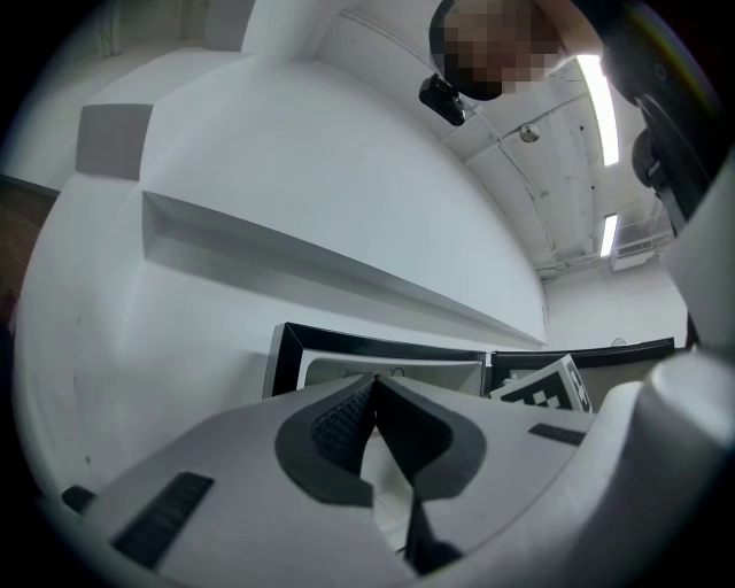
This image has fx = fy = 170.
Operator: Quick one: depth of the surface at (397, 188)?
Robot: The camera is separated from the surface at (397, 188) by 28.2 inches.
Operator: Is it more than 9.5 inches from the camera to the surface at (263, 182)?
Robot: Yes
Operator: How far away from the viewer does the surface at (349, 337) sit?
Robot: The surface at (349, 337) sits 7.2 inches from the camera.
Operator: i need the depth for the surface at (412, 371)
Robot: Along the camera's viewing axis, the surface at (412, 371) is 18.7 inches out.
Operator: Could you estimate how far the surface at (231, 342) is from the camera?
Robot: Looking through the camera, the surface at (231, 342) is about 16.5 inches away.
